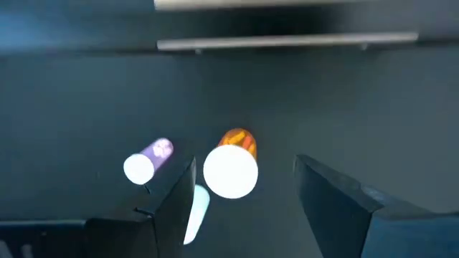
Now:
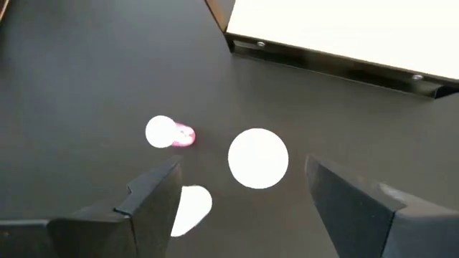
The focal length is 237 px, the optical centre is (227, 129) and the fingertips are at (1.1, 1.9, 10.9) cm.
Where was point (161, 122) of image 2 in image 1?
[135, 163]
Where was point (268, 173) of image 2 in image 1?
[242, 180]
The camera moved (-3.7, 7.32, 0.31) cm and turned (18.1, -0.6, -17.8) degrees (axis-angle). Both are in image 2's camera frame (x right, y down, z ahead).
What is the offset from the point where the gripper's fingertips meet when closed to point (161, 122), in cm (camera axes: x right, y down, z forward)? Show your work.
Same point in image 1: (135, 163)
Lens distortion: small
With the camera's turn undone = (135, 163) rotated by (-18.1, 0.6, 17.8) degrees = (112, 211)
Shift in y = 211 - 122 = 89 px
Pixels from centre = 211 - 129 = 82 px
Depth = (focal length * move down - pixels from centre * move ahead) / shift = (237 * 7.32 - 82 * 0.31) / 89 = (1734.84 - 25.42) / 89 = 1709.42 / 89 = 19.2 cm
Right of the camera = (x - centre x) * depth / focal length = (161 - 227) * 19.2 / 237 = -5.3 cm
Down from the camera = (y - centre y) * depth / focal length = (122 - 129) * 19.2 / 237 = -0.6 cm
From the fingertips = (right, down, depth) - fingertips = (-5.3, -0.6, 19.2) - (1.1, 1.9, 10.9) = (-6.4, -2.5, 8.3) cm
Would closing now pinch that exact spot? no
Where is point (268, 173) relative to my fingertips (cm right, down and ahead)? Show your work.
Same point in image 1: (242, 180)
Lens distortion: small
With the camera's turn undone = (242, 180) rotated by (-18.1, 0.6, 17.8) degrees = (215, 269)
Shift in y = 269 - 173 = 96 px
Pixels from centre = 269 - 129 = 140 px
Depth = (focal length * move down - pixels from centre * move ahead) / shift = (237 * 7.32 - 140 * 0.31) / 96 = (1734.84 - 43.4) / 96 = 1691.44 / 96 = 17.6 cm
Right of the camera = (x - centre x) * depth / focal length = (268 - 227) * 17.6 / 237 = 3.0 cm
Down from the camera = (y - centre y) * depth / focal length = (173 - 129) * 17.6 / 237 = 3.3 cm
From the fingertips = (right, down, depth) - fingertips = (3.0, 3.3, 17.6) - (1.1, 1.9, 10.9) = (1.9, 1.4, 6.7) cm
Would closing now pinch that exact spot? no
